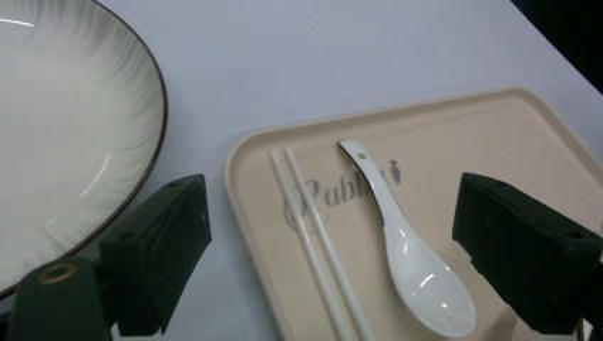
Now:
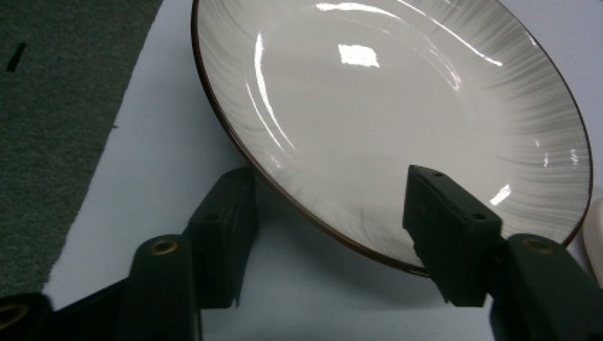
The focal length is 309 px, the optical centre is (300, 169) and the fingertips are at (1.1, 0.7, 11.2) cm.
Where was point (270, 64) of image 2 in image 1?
out of view
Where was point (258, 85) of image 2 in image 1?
out of view
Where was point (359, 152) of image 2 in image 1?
out of view
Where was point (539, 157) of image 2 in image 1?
[142, 136]
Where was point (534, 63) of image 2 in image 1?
[128, 45]
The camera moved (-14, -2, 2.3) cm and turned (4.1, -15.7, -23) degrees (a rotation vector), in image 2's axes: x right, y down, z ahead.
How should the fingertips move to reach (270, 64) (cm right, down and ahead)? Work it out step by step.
Match in image 1: out of view, so can't triangulate
Depth by eye ≈ 13.3 cm
Right of the camera = (x − centre x) × depth / focal length = (270 − 300) × 13.3 / 309 = -1.3 cm
Down from the camera = (y − centre y) × depth / focal length = (64 − 169) × 13.3 / 309 = -4.5 cm
Offset = (right, down, depth) − fingertips = (-1.3, -4.5, 13.3) − (1.1, 0.7, 11.2) = (-2.4, -5.2, 2.1) cm
Is that point where the fingertips would close? no
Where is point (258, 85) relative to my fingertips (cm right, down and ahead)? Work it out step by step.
Match in image 1: out of view, so can't triangulate
Depth by eye ≈ 12.6 cm
Right of the camera = (x − centre x) × depth / focal length = (258 − 300) × 12.6 / 309 = -1.7 cm
Down from the camera = (y − centre y) × depth / focal length = (85 − 169) × 12.6 / 309 = -3.4 cm
Offset = (right, down, depth) − fingertips = (-1.7, -3.4, 12.6) − (1.1, 0.7, 11.2) = (-2.8, -4.1, 1.4) cm
Is that point where the fingertips would close? no
